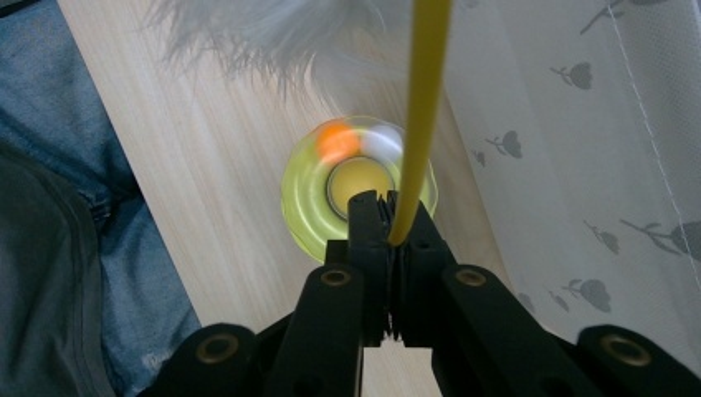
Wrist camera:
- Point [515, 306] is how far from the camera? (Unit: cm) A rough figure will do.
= 6
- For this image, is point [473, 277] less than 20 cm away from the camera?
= Yes.
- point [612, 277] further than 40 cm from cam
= No.
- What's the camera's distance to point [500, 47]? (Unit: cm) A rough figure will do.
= 20
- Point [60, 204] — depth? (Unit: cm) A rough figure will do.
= 29
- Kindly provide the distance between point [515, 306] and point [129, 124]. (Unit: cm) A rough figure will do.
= 32
